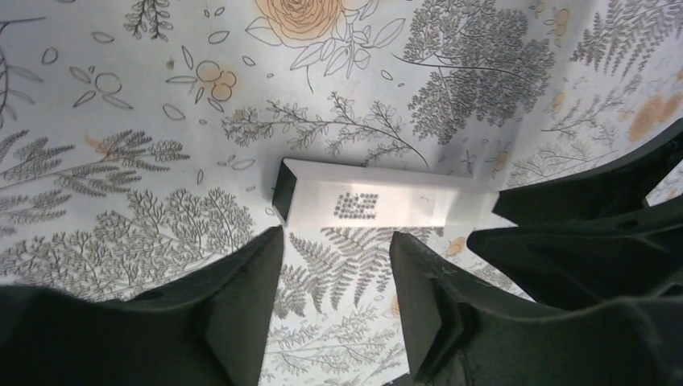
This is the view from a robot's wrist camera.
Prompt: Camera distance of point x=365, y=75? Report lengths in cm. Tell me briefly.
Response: The camera is 18cm from point x=365, y=75.

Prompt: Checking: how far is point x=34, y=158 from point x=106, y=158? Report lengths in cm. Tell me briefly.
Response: approx 2cm

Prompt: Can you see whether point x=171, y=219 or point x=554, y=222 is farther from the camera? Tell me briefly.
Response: Point x=554, y=222 is further away.

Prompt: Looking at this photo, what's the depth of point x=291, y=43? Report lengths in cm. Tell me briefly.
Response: Estimated at 15cm.

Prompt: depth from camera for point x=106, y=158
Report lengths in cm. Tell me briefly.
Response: Depth: 14cm.

